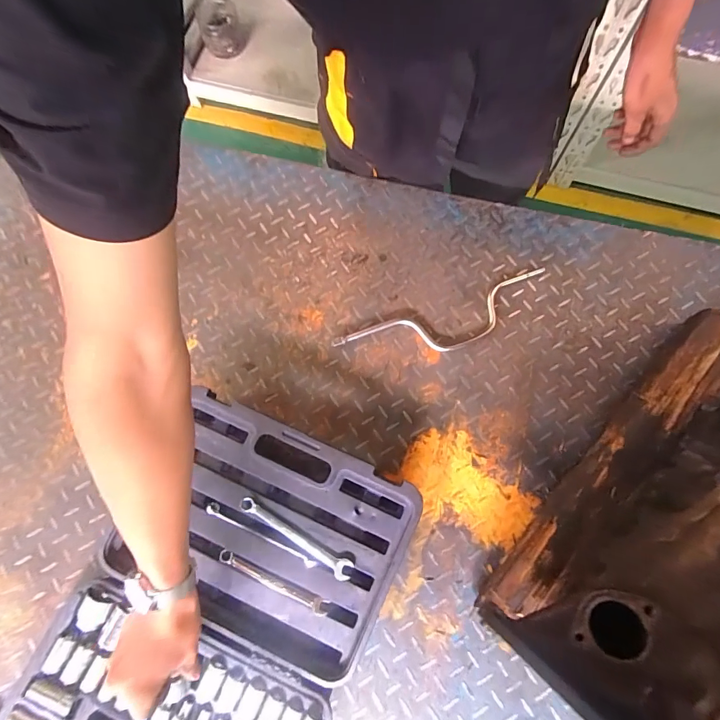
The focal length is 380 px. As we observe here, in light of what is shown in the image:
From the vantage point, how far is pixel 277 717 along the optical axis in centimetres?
46.5

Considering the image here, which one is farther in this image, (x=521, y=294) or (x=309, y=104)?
(x=309, y=104)

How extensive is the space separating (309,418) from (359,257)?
0.964 ft

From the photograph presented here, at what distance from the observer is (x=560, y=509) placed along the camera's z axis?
50.0 centimetres

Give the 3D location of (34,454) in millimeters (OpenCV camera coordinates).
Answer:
(-490, 144, 600)

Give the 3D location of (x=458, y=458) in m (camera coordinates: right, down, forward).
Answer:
(0.157, 0.155, 0.583)

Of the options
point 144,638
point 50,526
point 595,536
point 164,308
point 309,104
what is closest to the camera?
point 164,308

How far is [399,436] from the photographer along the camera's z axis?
597mm

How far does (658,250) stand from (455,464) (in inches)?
20.50

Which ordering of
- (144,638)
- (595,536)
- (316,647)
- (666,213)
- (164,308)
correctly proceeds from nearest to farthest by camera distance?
(164,308), (144,638), (595,536), (316,647), (666,213)

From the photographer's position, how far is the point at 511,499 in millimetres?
563

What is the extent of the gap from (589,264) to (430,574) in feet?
1.908

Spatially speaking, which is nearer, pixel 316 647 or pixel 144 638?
pixel 144 638

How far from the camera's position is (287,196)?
714 millimetres

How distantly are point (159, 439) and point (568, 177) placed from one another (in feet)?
5.329

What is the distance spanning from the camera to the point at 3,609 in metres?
0.539

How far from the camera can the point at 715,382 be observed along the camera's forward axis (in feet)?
1.723

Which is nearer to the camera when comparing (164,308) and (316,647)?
(164,308)

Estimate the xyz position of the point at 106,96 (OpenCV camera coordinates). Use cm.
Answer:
(-10.9, -11.3, 17.7)

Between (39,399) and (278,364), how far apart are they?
1.227 feet

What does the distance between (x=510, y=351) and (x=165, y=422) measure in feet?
1.703

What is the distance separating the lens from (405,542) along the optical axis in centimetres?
50.6

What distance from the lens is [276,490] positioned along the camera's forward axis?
0.553 m
